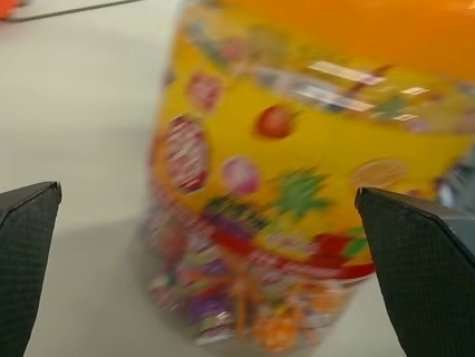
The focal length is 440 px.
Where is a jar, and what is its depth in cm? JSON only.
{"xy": [316, 158], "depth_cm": 14.0}
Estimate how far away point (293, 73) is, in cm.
13.1
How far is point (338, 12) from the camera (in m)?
0.12
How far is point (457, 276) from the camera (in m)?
0.07
